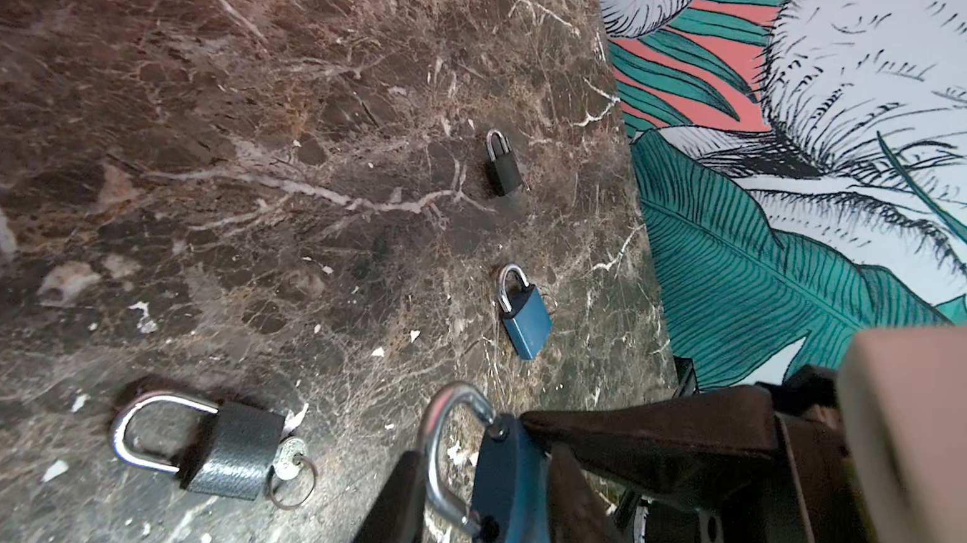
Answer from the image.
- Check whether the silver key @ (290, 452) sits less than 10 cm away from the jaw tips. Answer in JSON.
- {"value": false}
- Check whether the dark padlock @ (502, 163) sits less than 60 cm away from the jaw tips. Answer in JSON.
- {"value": true}
